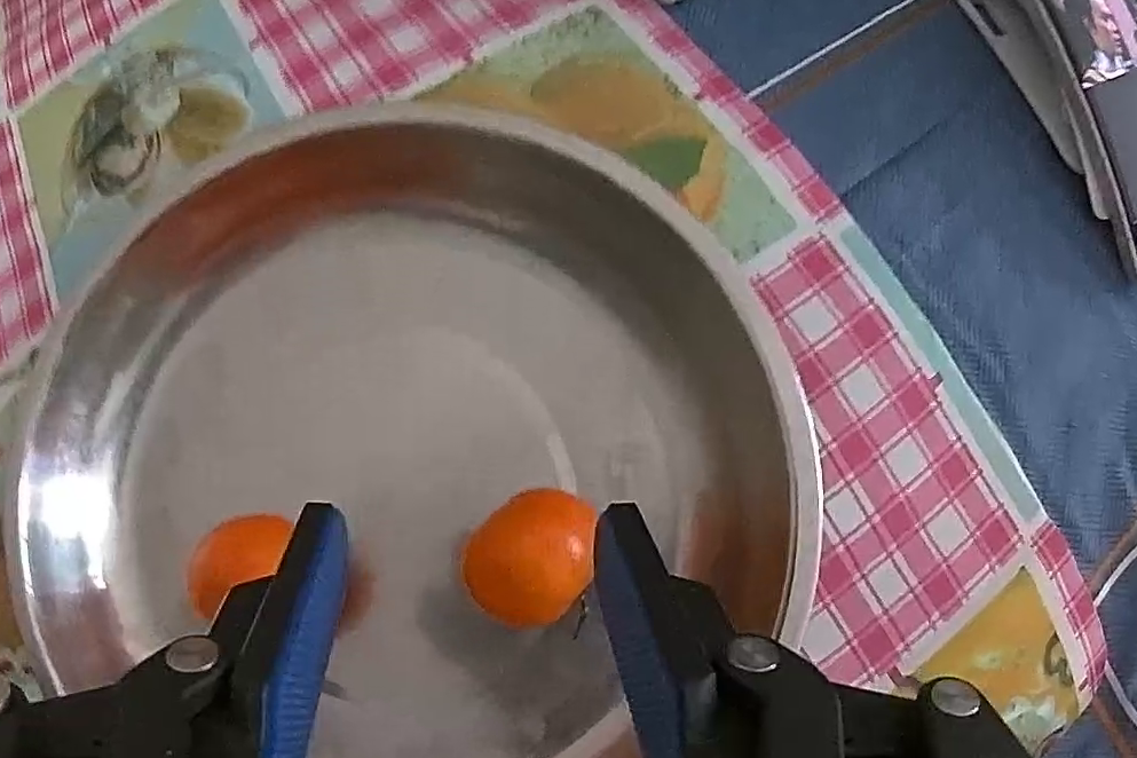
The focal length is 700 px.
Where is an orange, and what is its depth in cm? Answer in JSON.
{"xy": [528, 560], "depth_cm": 15.6}
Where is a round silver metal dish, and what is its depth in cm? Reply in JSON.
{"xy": [408, 317], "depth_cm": 21.4}
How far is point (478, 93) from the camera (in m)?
0.236
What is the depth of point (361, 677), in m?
0.185
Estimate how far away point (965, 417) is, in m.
0.178
